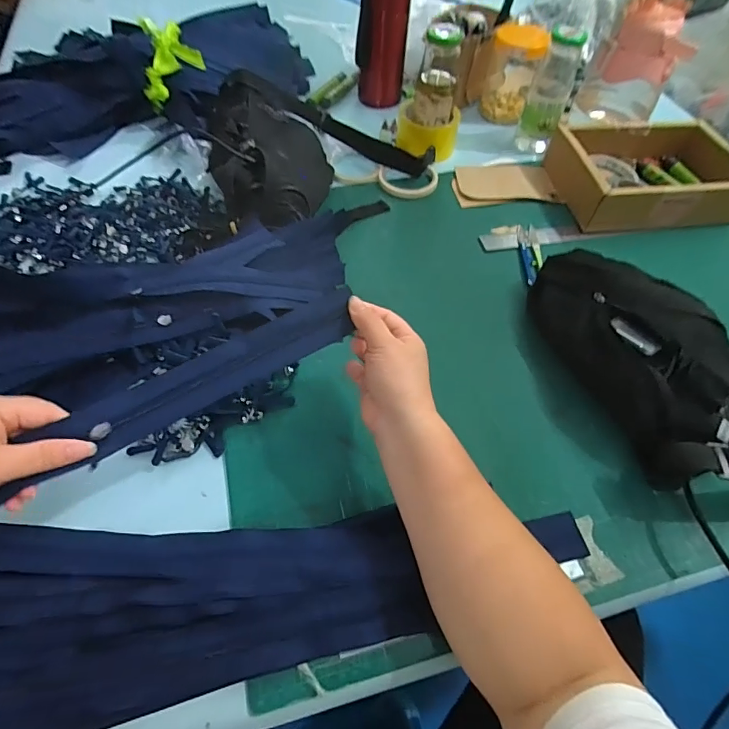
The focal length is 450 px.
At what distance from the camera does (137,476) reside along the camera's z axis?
42.0cm

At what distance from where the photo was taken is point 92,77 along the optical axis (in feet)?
2.293

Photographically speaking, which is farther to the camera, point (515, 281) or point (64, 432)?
point (515, 281)

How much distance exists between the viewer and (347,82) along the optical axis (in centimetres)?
82.5

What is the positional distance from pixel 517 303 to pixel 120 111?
67.3 cm

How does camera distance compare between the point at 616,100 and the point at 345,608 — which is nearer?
the point at 345,608

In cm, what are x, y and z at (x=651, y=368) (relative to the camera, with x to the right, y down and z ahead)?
(26.7, 0.4, 42.0)

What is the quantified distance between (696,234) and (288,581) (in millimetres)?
726

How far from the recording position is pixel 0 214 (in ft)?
1.957

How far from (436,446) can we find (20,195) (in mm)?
662

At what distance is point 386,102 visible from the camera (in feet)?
2.630

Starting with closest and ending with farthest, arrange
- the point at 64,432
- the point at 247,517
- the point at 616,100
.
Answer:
the point at 64,432 < the point at 247,517 < the point at 616,100

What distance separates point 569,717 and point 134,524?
358 mm

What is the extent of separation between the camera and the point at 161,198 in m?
0.621

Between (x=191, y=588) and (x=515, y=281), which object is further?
(x=515, y=281)

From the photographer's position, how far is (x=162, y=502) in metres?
0.412

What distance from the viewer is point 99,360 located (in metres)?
0.461

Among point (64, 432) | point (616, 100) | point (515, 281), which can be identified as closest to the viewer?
point (64, 432)

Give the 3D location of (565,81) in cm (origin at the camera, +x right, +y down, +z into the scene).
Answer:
(30.4, -42.7, 68.1)

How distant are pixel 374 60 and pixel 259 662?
2.777 ft

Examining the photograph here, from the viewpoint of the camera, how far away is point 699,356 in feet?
1.437

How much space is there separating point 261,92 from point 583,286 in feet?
1.748

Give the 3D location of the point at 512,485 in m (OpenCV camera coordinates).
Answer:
(0.141, 0.116, 0.430)
